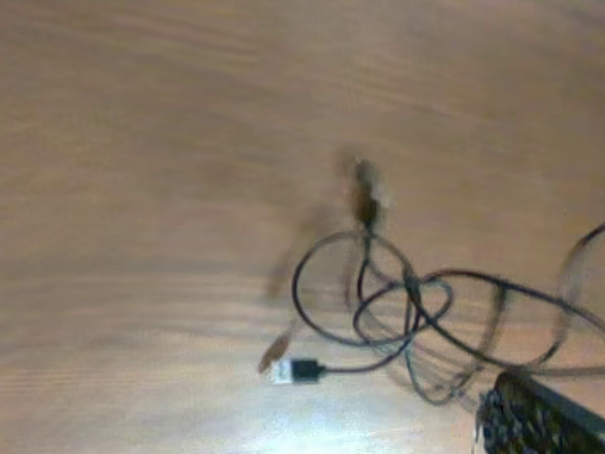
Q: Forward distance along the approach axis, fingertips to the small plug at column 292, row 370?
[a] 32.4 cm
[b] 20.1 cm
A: [b] 20.1 cm
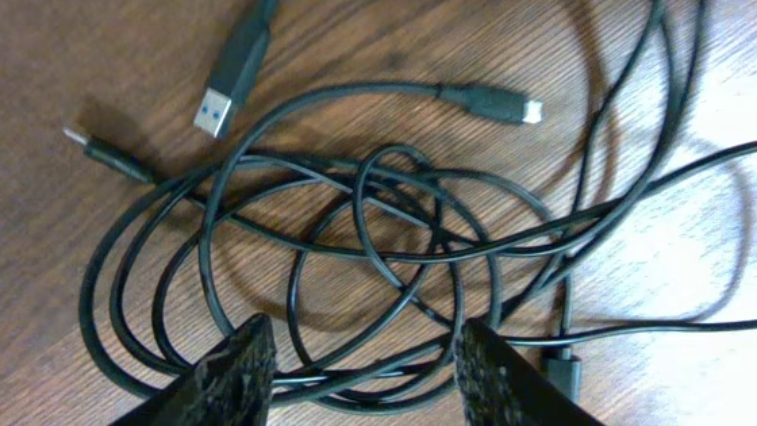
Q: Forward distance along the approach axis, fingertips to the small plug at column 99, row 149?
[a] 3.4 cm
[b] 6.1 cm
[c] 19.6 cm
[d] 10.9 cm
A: [b] 6.1 cm
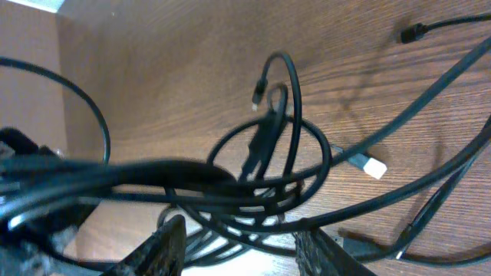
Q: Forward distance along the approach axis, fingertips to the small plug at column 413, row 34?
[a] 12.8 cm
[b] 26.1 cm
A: [a] 12.8 cm
